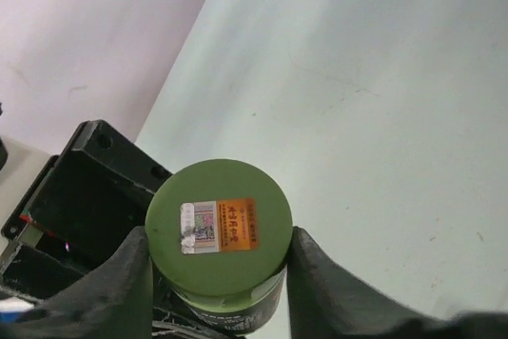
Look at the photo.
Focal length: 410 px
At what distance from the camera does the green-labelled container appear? Roughly 124 mm.
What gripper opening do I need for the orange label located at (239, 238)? Approximately 11 mm.
